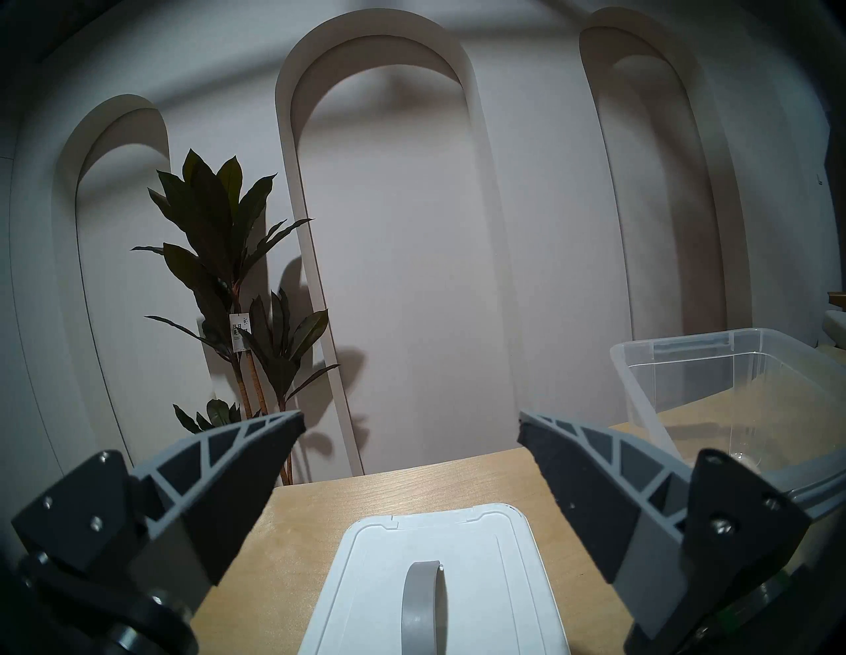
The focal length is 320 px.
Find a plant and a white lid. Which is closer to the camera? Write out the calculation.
Plant: at (221, 415), depth ≈ 110.7 cm
White lid: at (500, 603), depth ≈ 23.6 cm
Depths: 23.6 < 110.7
Closer: white lid
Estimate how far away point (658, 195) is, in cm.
148.3
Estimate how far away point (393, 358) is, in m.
1.493
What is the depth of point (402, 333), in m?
1.482
